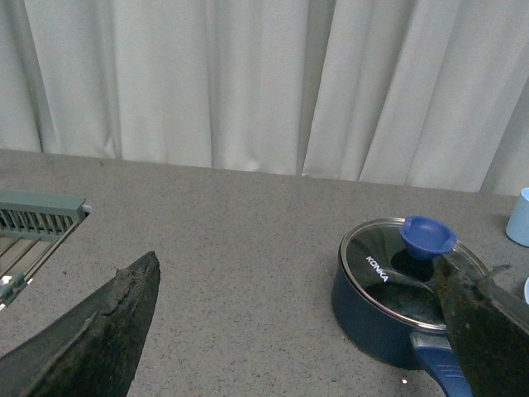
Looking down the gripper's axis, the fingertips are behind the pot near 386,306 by 15 cm.
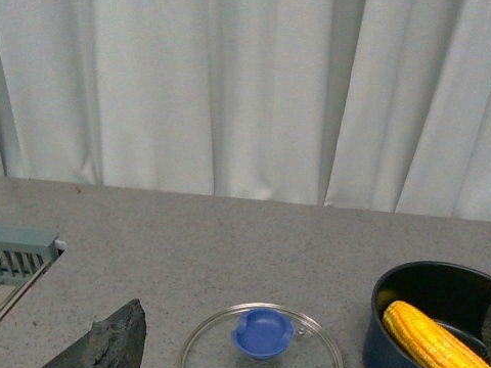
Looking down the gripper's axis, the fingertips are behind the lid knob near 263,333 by 23 cm.
